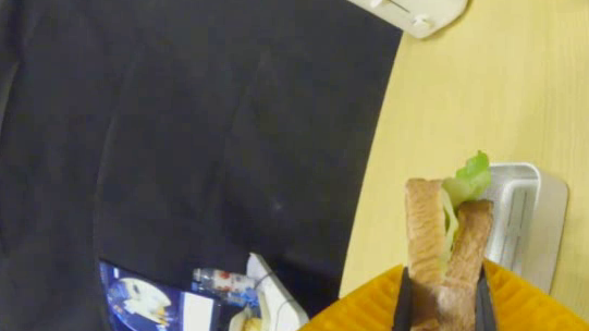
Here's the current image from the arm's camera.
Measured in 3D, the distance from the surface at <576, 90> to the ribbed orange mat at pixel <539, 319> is 274 mm.
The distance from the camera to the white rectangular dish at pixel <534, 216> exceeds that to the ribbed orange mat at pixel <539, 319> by 135 mm.
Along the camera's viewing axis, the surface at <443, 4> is 406 mm out.
